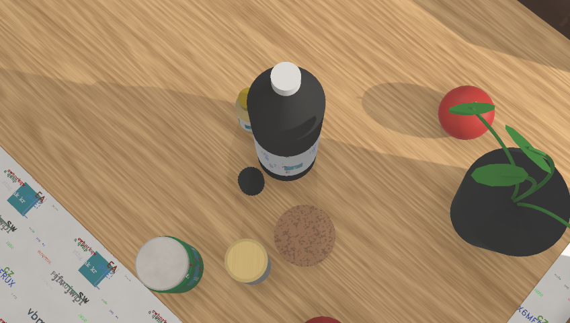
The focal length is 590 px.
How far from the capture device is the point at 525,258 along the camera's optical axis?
0.842 meters

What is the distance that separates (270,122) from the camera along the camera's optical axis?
627 millimetres

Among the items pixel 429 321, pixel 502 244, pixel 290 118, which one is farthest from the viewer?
pixel 429 321

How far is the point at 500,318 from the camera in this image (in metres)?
0.824

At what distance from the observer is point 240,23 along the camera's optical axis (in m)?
0.927

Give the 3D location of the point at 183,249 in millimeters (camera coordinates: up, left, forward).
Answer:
(-109, 125, 724)

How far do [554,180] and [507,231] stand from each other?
0.297 ft

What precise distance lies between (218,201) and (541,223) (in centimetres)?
43.8

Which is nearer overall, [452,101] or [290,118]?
[290,118]

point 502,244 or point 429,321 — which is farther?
point 429,321

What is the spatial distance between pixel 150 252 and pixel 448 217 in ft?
1.396

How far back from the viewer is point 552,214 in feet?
2.215

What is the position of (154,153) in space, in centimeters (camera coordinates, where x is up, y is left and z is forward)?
(1.3, 19.5, 88.0)

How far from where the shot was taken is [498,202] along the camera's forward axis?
2.412 feet

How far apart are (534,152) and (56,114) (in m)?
0.680

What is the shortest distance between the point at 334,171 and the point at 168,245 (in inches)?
10.92

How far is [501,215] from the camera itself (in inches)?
28.79

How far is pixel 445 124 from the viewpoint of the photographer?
84.1 cm

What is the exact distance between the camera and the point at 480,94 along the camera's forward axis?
827 millimetres

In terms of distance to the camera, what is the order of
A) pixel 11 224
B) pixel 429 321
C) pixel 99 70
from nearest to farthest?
pixel 429 321
pixel 99 70
pixel 11 224

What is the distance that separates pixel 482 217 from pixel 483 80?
26.6 centimetres

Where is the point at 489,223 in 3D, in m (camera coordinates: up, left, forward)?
(-0.077, -0.253, 0.729)
